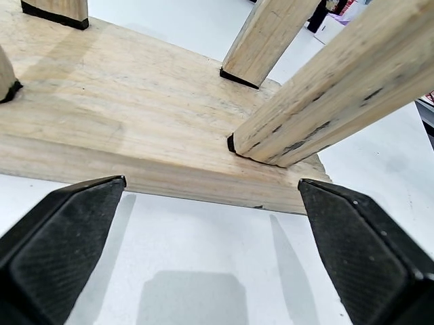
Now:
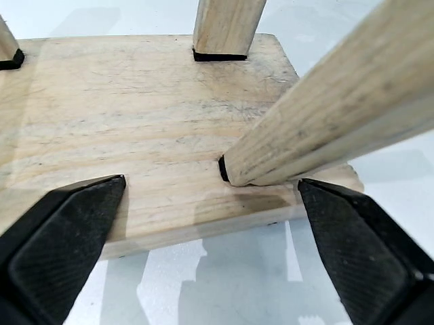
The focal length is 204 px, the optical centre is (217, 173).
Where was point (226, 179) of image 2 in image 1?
moved
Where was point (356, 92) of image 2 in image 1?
moved
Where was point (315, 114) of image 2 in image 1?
moved
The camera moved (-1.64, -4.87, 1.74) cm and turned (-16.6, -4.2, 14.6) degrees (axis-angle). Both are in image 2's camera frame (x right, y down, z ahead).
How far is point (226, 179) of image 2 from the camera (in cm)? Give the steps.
Same point in image 1: it moved, so can't triangulate
Depth by eye: about 10.1 cm
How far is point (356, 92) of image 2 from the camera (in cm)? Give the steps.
Same point in image 1: it moved, so can't triangulate
Depth by eye: about 5.0 cm
